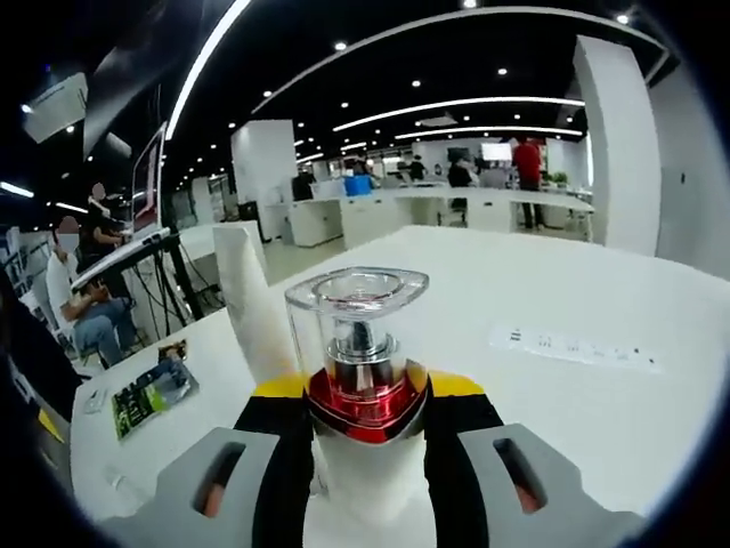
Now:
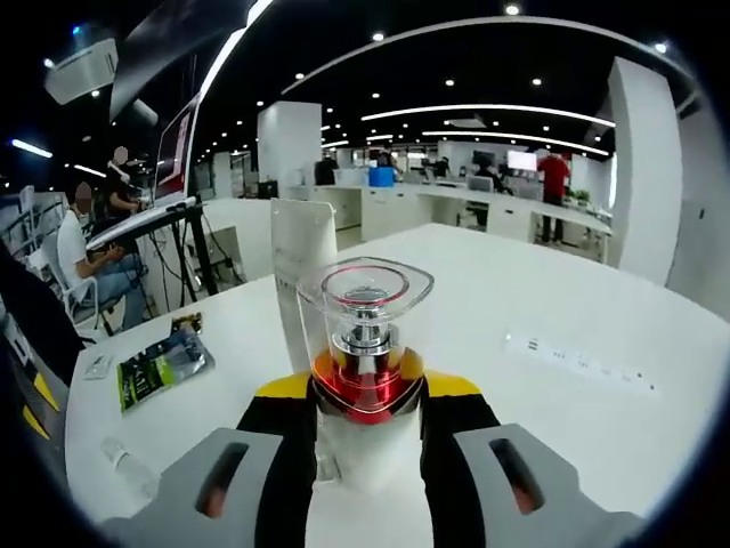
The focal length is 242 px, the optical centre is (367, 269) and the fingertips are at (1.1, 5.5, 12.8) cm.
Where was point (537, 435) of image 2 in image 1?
[539, 434]
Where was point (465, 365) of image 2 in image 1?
[460, 365]
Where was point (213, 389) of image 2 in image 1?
[201, 412]
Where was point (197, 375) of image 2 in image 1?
[185, 399]
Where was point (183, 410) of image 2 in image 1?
[173, 434]
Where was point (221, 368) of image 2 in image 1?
[207, 391]
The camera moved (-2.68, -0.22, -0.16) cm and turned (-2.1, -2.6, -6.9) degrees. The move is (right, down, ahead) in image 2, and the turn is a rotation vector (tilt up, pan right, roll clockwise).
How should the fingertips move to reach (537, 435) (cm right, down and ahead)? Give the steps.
In image 1: (539, 434)
Lens distortion: too large to triangulate
Depth by eye ~ 13.6 cm
Right of the camera ~ 15.3 cm
Down from the camera ~ 14.9 cm
From the fingertips = (right, down, depth) - fingertips = (15.3, 14.9, 13.6) - (1.1, 5.5, 12.8) = (14.2, 9.4, 0.8) cm
Between the fingers? no
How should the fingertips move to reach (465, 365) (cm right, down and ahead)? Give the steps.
In image 1: (460, 365)
Lens distortion: too large to triangulate
Depth by eye ~ 23.8 cm
Right of the camera ~ 11.0 cm
Down from the camera ~ 10.7 cm
From the fingertips = (right, down, depth) - fingertips = (11.0, 10.7, 23.8) - (1.1, 5.5, 12.8) = (9.9, 5.2, 11.0) cm
Between the fingers? no
